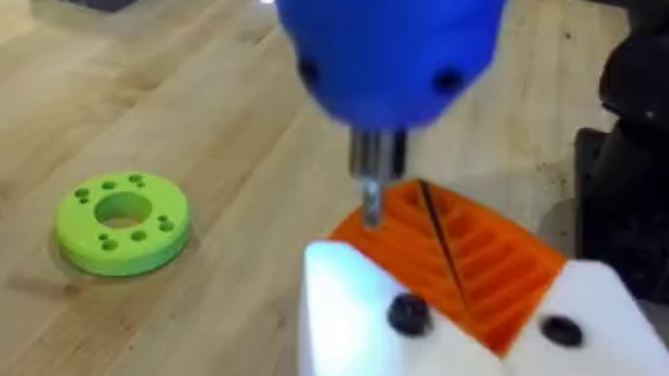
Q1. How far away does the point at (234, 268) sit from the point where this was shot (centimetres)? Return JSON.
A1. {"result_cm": 38.4}

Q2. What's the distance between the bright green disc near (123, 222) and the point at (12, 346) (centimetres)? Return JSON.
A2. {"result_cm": 10.8}

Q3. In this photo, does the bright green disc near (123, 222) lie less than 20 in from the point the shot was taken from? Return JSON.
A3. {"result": true}

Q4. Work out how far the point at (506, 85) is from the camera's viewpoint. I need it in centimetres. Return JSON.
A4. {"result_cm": 64.2}

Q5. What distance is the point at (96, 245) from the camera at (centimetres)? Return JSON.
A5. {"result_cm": 35.5}

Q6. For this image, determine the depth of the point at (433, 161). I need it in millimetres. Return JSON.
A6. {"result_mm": 512}

